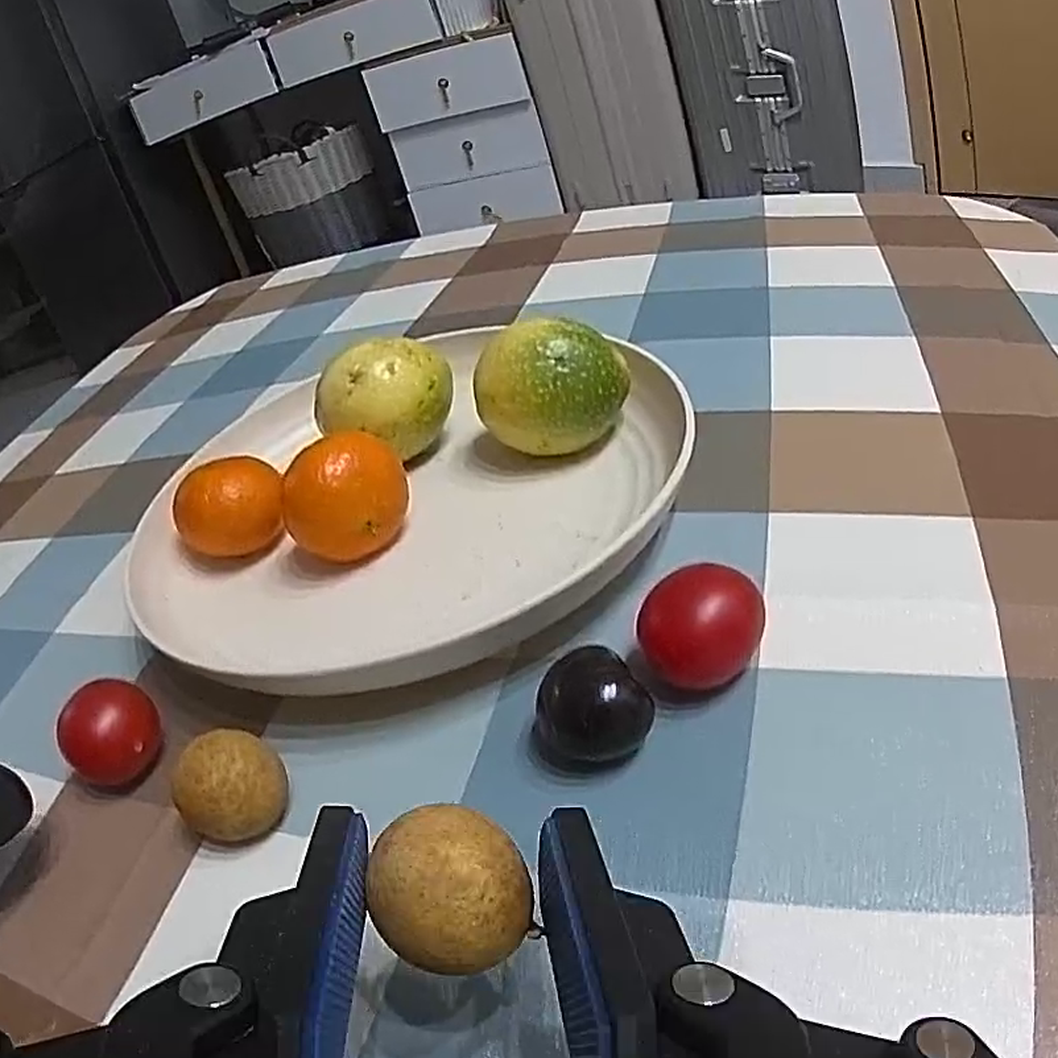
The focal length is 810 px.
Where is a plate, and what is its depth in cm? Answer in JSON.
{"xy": [503, 542], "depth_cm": 25.3}
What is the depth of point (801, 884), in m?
0.15
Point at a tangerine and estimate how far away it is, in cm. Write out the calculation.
Pixel: (342, 495)
Edge pixels: (345, 432), (345, 562)
Span in the image = 562 - 432 = 130 px
Actual span ≈ 4.1 cm
Distance = focal length · actual span / span in the image = 810 · 4.1 / 130 = 25.5 cm
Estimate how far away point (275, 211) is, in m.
1.74
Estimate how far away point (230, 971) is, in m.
0.08
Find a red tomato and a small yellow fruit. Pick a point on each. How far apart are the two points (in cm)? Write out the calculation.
Red tomato: pixel (701, 620), depth ≈ 17.9 cm
Small yellow fruit: pixel (445, 870), depth ≈ 11.3 cm
Difference in the image plane ≈ 6.9 cm
Depth difference = 17.9 - 11.3 = 6.6 cm
Total distance = √(difference in the image plane² + depth difference²) = √(6.9² + 6.6²) = 9.5 cm
